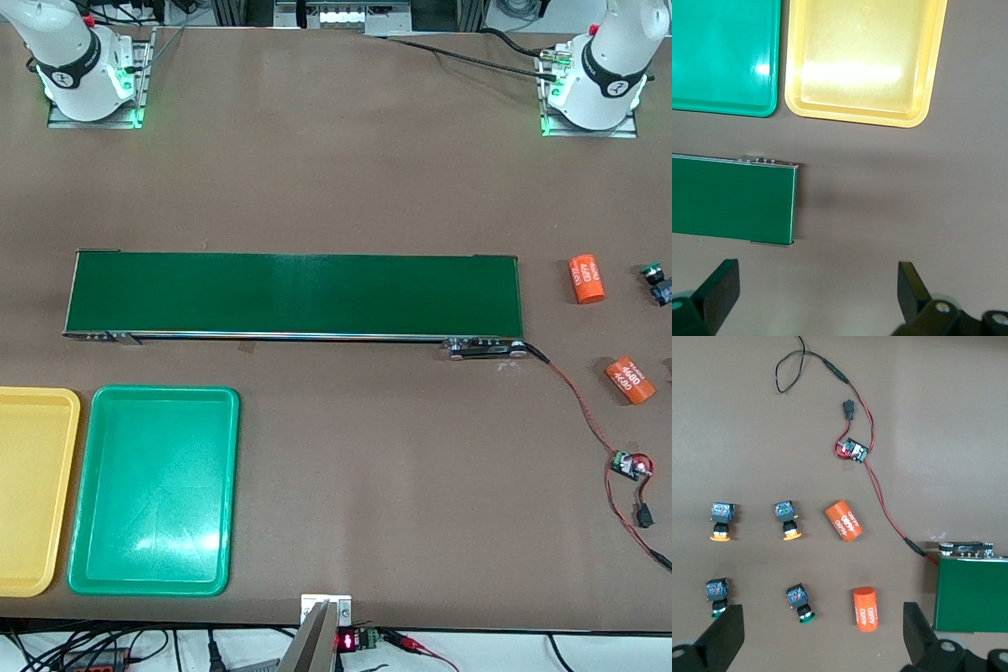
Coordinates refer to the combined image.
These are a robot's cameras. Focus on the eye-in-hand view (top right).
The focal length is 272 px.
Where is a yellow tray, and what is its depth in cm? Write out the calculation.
Position in the image: (854, 116)
Opposite edges: (787, 55), (935, 64)
Span in pixels = √((935 - 787)² + (64 - 55)²) = 148 px
Actual span ≈ 26.8 cm
Distance = focal length × actual span / span in pixels = 272 × 26.8 / 148 = 49.3 cm
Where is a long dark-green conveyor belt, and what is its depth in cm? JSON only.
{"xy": [703, 198], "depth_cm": 50.2}
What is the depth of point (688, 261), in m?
0.613
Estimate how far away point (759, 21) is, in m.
0.496
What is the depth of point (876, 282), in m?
0.608
